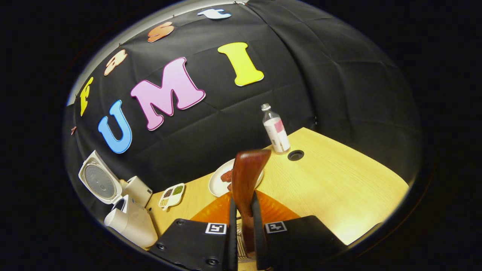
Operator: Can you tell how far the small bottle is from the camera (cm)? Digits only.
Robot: 35.6
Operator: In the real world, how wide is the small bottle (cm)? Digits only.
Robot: 5.8
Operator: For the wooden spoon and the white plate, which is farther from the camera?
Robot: white plate
